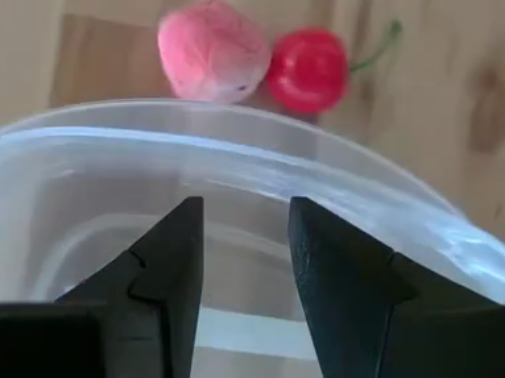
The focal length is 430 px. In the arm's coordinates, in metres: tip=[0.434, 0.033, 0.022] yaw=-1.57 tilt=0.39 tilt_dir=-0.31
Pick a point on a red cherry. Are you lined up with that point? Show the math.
Red cherry: at (309, 71)
Spot straight below the gripper: (235, 205)
Offset right in the picture ≈ 0.021 m
Offset up in the picture ≈ 0.041 m
Picture right, in the arm's axes = (cos(yaw), sin(yaw)) = (cos(-1.57), sin(-1.57)) = (0.001, -1.000)
Picture up, in the arm's axes = (-sin(yaw), cos(yaw)) = (1.000, 0.001)
Move = offset right * picture right + offset up * picture up = 0.021 * (0.001, -1.000) + 0.041 * (1.000, 0.001) = (0.041, -0.021) m
New position = tip + move = (0.434, 0.033) + (0.041, -0.021) = (0.475, 0.012) m
Length of the move = sqrt(0.041^2 + (-0.021)^2) = 0.046 m
Lined up (within 0.02 m)? 0.046 >= 0.02, so no
